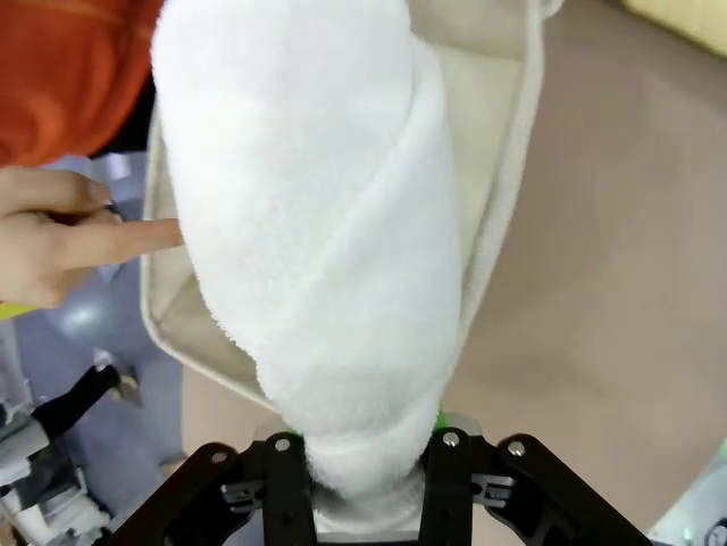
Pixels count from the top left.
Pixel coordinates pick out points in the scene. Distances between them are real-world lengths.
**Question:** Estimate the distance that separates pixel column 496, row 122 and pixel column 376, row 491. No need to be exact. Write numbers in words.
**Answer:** twenty-seven centimetres

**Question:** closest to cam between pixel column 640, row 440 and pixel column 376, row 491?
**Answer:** pixel column 376, row 491

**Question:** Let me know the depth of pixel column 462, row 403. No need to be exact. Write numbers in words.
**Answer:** thirty-six centimetres

